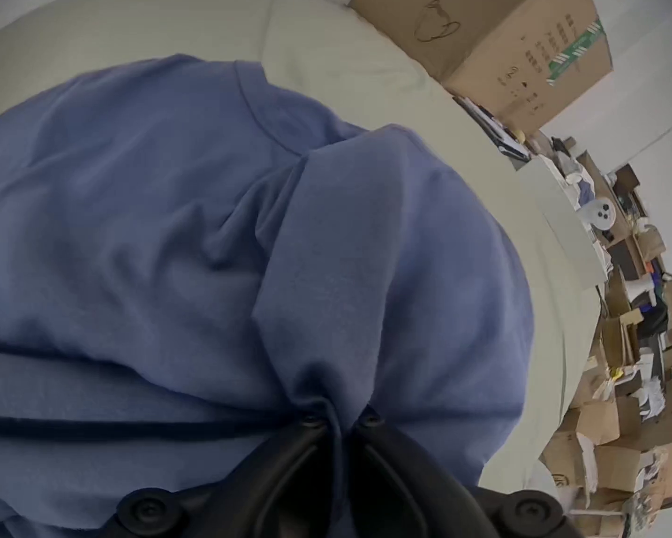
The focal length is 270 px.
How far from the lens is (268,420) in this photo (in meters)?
0.090

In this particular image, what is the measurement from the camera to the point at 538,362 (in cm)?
19.9

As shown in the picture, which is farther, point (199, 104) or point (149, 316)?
point (199, 104)

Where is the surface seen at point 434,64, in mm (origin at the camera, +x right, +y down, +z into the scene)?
(220, -475, 473)

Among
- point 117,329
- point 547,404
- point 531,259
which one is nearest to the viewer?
point 117,329

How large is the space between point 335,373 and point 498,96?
77.5 cm

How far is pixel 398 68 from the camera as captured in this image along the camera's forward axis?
37.2 centimetres

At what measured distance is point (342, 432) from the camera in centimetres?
8.2

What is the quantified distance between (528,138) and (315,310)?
1026mm

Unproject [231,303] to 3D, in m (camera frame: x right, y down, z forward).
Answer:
(-0.041, 0.013, 0.100)

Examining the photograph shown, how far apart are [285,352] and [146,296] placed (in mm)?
59

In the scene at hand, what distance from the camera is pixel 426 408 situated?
103mm

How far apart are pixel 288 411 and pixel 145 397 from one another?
0.056 metres

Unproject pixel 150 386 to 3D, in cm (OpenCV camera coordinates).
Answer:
(-6.9, 4.2, 7.7)

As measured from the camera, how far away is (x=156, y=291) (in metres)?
0.088

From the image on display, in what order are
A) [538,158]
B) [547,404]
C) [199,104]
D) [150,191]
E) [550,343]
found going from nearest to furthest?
[150,191]
[199,104]
[547,404]
[550,343]
[538,158]

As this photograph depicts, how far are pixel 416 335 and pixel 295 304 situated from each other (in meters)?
0.054

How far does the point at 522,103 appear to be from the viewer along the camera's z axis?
545 mm

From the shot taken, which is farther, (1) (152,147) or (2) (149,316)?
(1) (152,147)

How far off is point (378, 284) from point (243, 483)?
0.076 metres

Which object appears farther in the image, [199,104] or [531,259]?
[531,259]

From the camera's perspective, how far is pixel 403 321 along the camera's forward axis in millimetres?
111

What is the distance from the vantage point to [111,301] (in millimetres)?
79
